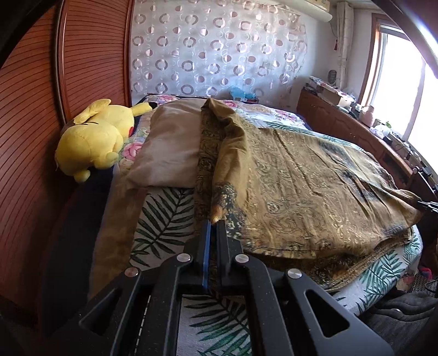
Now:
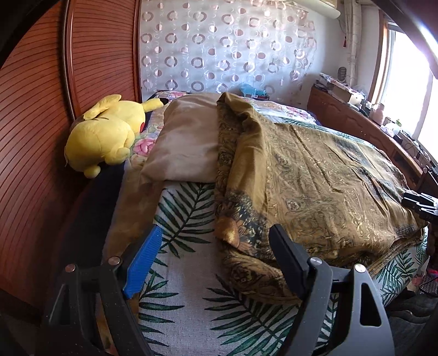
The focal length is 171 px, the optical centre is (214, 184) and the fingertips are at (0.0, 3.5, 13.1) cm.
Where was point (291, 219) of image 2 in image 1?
[269, 219]
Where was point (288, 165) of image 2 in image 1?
[267, 170]
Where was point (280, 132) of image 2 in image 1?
[263, 137]
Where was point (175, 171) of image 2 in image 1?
[158, 177]
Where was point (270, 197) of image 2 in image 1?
[251, 196]
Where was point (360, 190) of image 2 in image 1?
[342, 193]
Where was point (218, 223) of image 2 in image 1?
[197, 225]
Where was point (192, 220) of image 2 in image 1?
[172, 224]
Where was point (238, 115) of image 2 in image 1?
[221, 121]
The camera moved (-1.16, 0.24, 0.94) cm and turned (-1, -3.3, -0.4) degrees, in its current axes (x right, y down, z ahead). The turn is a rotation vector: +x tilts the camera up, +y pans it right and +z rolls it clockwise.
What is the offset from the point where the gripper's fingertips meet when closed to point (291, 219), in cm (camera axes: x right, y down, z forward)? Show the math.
In image 1: (269, 219)
Lens distortion: too large to triangulate
Depth by eye ~ 15.7 cm
Right of the camera ~ 7.7 cm
Down from the camera ~ 3.6 cm
Offset = (right, down, depth) - fingertips = (7.7, 3.6, 15.7) - (0.0, 3.5, 13.1) = (7.7, 0.1, 2.6) cm
Would closing now pinch that exact spot? no
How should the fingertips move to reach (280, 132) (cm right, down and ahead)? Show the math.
In image 1: (263, 137)
Lens distortion: small
Corrected for the turn = (263, 137) rotated by (1, 3.3, 0.4) degrees = (274, 133)
Parallax in x = 274 - 280 = -6 px, too small to triangulate
Depth by eye ~ 29.9 cm
Right of the camera ~ 12.6 cm
Down from the camera ~ -9.9 cm
Offset = (right, down, depth) - fingertips = (12.6, -9.9, 29.9) - (0.0, 3.5, 13.1) = (12.6, -13.4, 16.8) cm
Would closing now pinch that exact spot? no
